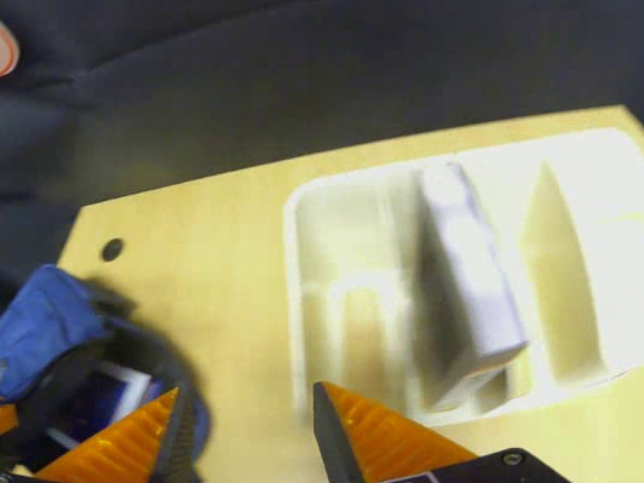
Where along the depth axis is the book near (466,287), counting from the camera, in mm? 226 mm
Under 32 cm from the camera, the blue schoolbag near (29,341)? no
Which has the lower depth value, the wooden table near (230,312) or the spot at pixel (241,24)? the spot at pixel (241,24)
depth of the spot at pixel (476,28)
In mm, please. 402 mm
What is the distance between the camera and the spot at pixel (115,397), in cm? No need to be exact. 40 cm
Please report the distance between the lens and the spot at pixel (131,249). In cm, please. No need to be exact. 63 cm
